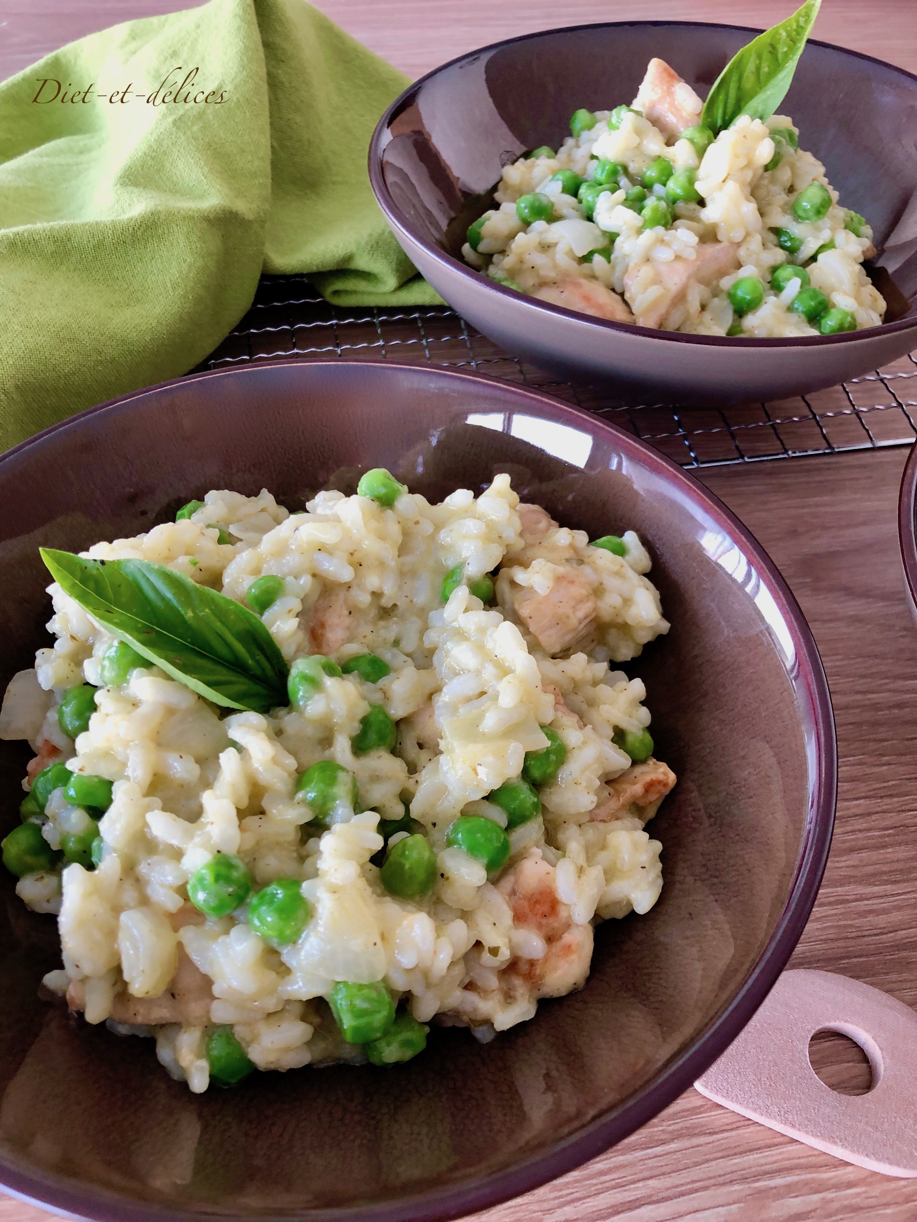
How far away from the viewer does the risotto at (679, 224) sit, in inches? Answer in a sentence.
From the viewpoint of this photo, the risotto at (679, 224) is 18.0 inches away.
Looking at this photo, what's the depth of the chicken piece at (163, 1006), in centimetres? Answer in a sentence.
From the lens, the chicken piece at (163, 1006) is about 28.6 centimetres away.
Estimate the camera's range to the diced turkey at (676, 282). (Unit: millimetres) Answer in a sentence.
The depth of the diced turkey at (676, 282) is 437 millimetres.
